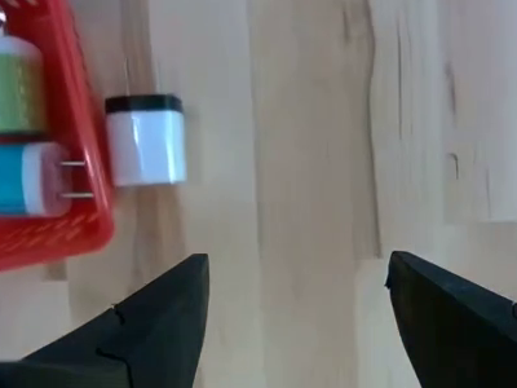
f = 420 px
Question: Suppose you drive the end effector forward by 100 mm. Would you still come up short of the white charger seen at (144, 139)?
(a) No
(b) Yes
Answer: (a)

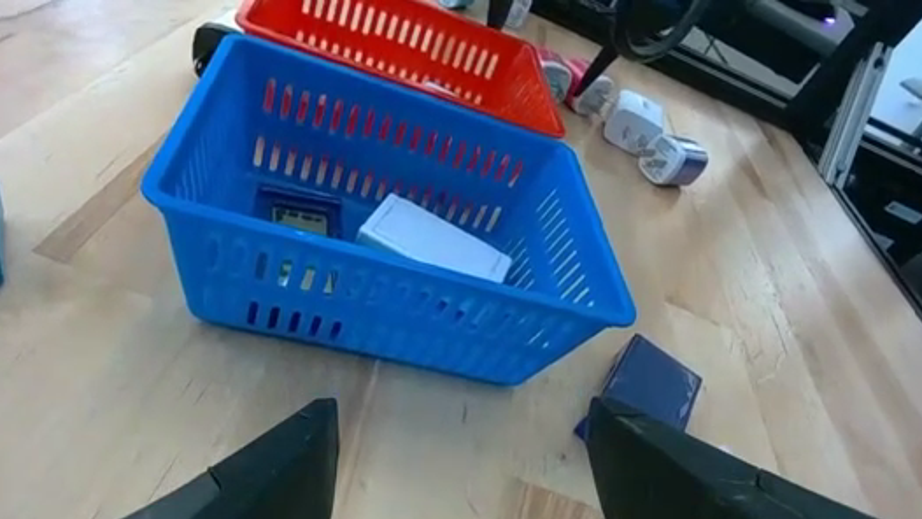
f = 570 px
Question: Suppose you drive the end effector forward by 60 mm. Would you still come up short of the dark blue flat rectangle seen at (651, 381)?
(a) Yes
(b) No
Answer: (a)

